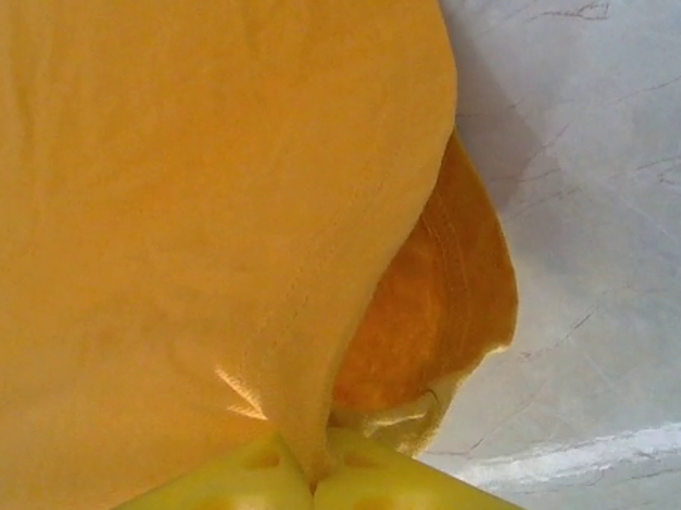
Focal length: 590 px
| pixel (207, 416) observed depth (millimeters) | 256 |
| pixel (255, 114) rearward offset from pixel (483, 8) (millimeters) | 46 |
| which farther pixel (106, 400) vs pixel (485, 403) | pixel (106, 400) |
